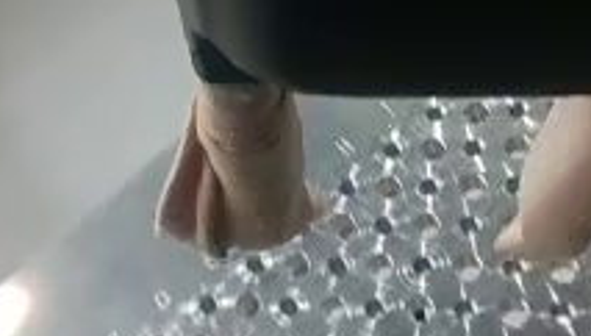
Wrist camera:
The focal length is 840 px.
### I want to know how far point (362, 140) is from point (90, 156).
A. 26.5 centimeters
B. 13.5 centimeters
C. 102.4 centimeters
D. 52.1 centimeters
C

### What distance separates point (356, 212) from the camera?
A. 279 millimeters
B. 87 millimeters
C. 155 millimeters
A

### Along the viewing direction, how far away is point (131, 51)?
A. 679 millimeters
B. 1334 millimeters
B

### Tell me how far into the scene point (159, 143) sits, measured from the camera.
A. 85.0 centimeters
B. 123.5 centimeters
B

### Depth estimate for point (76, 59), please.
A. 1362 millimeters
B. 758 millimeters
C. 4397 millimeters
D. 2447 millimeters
A

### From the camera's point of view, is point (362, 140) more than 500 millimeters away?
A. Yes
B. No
B

